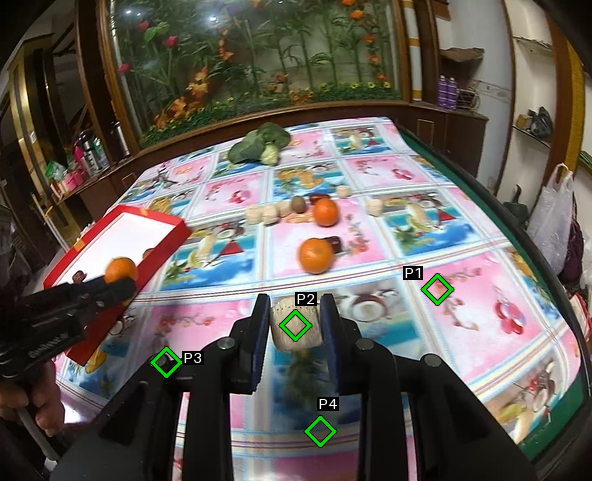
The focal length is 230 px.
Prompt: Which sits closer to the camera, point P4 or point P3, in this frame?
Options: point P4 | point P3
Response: point P3

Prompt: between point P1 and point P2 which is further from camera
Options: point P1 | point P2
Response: point P1

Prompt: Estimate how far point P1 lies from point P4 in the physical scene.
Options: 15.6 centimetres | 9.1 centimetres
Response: 15.6 centimetres

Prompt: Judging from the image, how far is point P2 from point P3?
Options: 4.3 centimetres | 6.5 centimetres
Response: 6.5 centimetres

